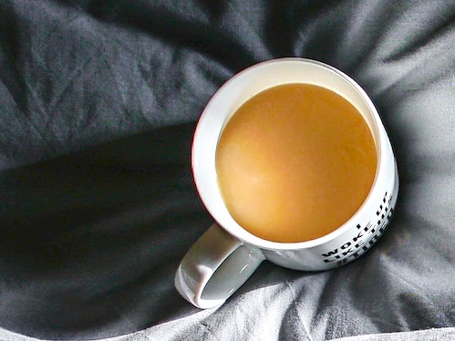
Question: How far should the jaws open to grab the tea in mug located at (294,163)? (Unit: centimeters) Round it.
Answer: 7 centimeters

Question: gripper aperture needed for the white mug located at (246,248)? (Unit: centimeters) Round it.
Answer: 9 centimeters

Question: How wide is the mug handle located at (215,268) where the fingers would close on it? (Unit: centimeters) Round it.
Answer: 4 centimeters

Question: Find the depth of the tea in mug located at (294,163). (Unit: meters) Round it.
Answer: 0.60 meters

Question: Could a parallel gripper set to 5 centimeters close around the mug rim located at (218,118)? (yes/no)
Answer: no

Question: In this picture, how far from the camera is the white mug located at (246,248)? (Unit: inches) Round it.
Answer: 23 inches

